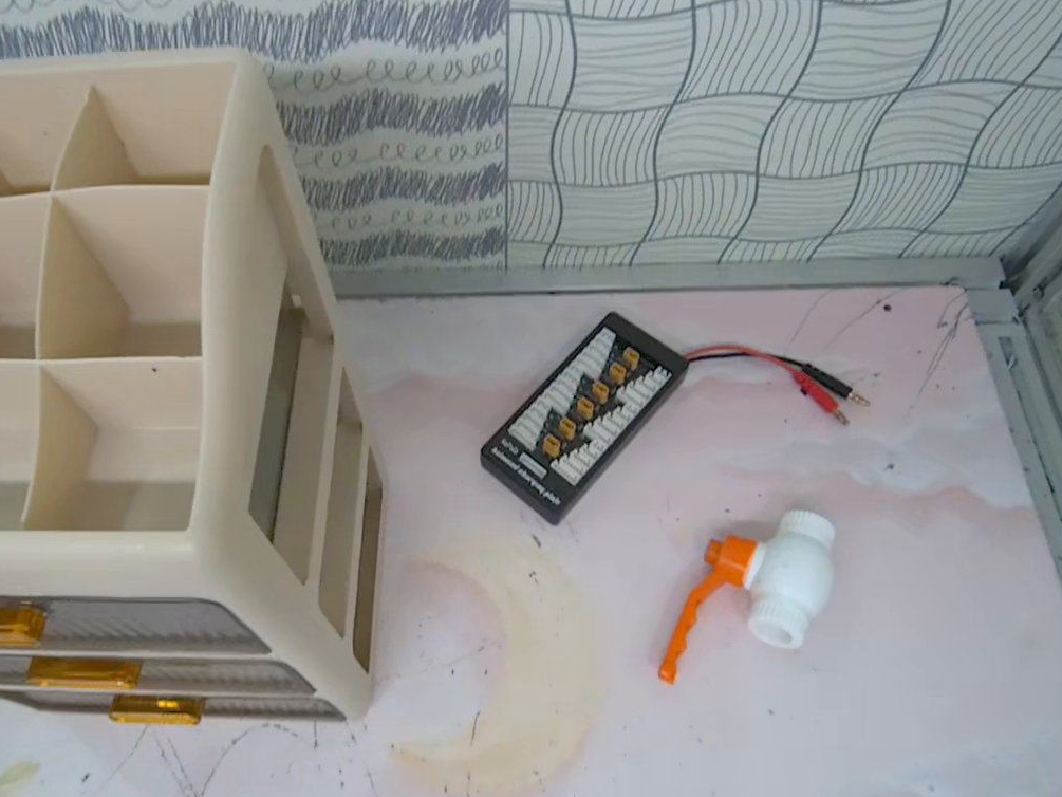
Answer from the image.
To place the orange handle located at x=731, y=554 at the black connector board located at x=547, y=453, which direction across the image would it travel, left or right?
left
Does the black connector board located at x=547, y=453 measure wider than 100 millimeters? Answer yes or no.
No.
